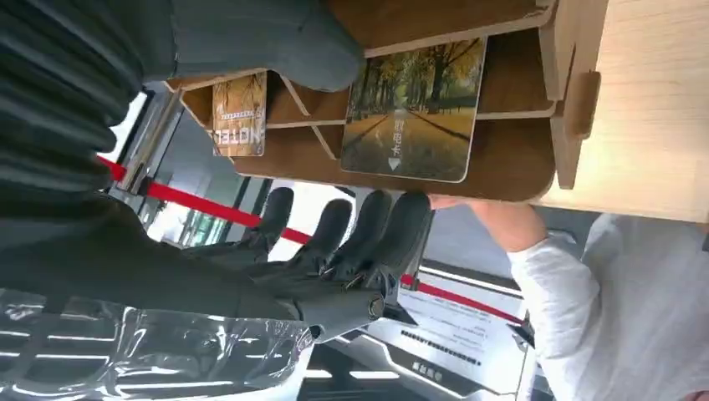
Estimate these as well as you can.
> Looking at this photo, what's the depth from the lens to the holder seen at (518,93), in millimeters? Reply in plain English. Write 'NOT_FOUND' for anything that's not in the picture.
That's 101 mm.
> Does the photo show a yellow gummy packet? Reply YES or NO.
NO.
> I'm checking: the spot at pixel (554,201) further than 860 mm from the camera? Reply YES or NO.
NO.
